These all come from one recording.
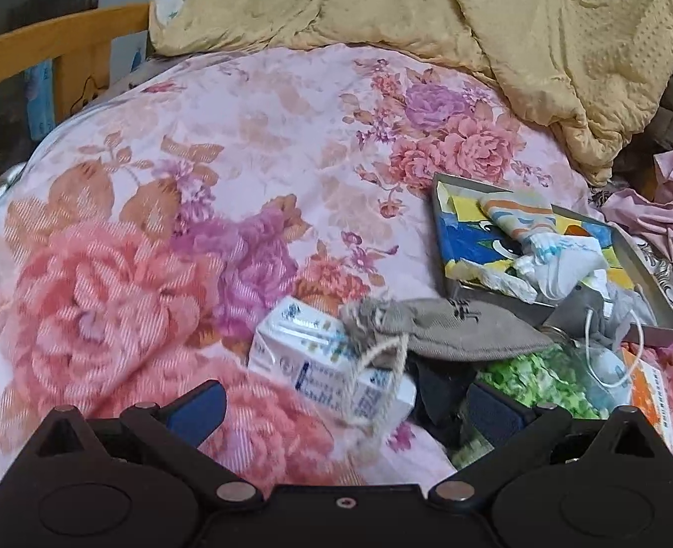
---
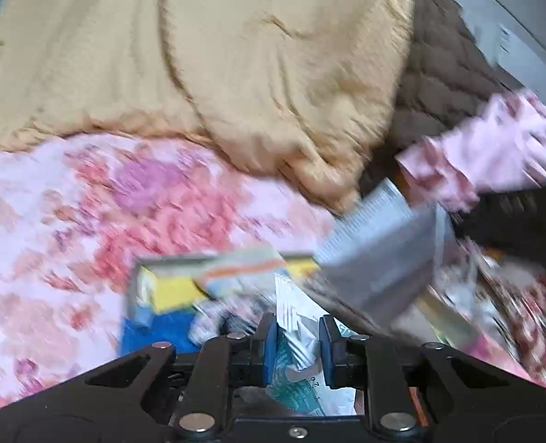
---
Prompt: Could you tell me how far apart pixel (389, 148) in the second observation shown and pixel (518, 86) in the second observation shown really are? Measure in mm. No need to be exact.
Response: 1247 mm

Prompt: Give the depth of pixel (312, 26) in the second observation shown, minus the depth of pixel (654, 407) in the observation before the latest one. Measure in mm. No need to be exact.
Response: 626 mm

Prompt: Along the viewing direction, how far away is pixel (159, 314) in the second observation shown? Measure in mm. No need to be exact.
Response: 358 mm

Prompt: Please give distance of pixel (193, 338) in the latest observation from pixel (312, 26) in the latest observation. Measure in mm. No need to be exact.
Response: 896 mm

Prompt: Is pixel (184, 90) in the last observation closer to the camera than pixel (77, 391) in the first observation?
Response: no

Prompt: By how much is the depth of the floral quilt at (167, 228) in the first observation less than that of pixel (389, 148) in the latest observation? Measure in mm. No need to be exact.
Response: 483 mm

